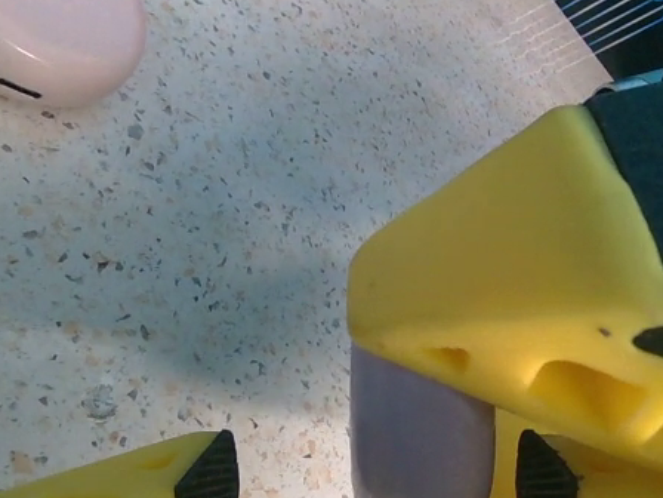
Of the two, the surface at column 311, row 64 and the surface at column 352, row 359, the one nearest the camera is the surface at column 352, row 359.
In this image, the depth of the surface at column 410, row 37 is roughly 30 cm.
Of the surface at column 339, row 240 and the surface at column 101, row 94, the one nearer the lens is the surface at column 101, row 94.
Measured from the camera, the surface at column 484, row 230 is 6 cm away.
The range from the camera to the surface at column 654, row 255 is 5 cm.
